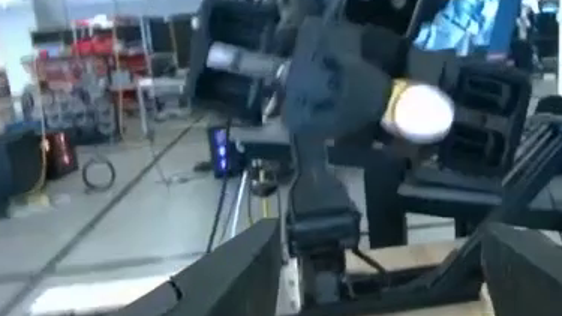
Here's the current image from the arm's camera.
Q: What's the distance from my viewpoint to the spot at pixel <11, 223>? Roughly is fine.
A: 377 cm from the camera.
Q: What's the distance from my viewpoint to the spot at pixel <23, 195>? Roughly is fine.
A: 413 cm from the camera.
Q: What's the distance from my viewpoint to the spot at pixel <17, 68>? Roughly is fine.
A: 461 cm from the camera.
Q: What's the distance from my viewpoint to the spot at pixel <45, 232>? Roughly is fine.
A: 352 cm from the camera.
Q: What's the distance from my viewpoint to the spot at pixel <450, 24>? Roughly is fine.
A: 103 cm from the camera.
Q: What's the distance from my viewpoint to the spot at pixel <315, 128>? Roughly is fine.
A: 24 cm from the camera.
